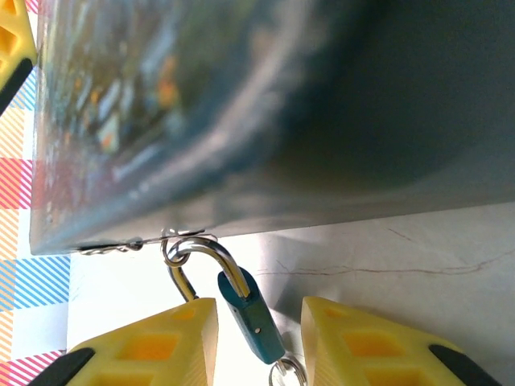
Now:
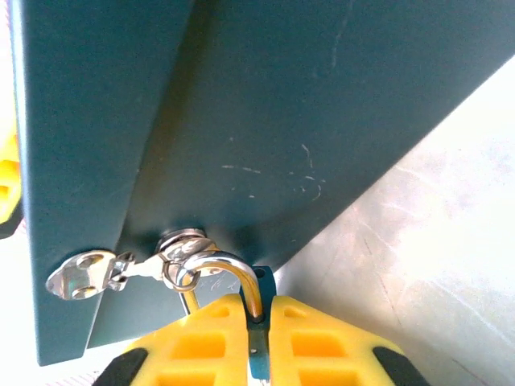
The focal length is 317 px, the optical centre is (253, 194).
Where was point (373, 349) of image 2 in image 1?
on the gripper
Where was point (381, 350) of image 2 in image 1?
on the gripper
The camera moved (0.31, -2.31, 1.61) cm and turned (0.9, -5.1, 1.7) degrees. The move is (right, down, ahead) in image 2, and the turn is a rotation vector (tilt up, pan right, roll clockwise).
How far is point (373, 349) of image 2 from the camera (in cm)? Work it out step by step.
Same point in image 1: it moves with the camera, so can't triangulate
Depth by eye ≈ 6.2 cm
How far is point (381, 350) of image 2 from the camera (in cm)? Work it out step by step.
Same point in image 1: it moves with the camera, so can't triangulate
Depth by eye ≈ 6.2 cm
